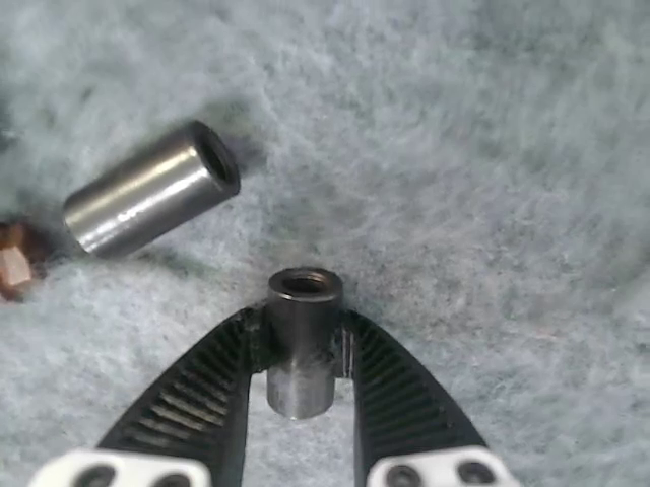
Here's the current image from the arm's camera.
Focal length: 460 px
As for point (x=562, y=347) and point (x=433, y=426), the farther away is point (x=562, y=347).
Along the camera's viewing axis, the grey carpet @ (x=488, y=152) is 104 millimetres out.
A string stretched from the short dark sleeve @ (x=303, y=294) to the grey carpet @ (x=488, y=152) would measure 53 millimetres.
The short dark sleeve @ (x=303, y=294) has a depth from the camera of 103 millimetres.
